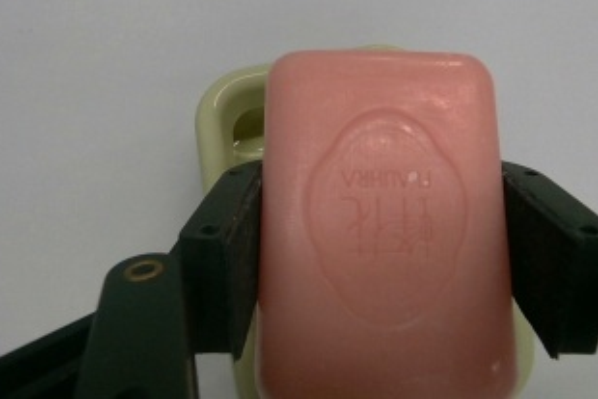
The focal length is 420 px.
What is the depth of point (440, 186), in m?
0.081
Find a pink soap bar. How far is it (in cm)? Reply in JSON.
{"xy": [386, 319], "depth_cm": 7.7}
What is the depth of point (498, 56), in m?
0.189
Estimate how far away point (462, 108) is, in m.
0.085
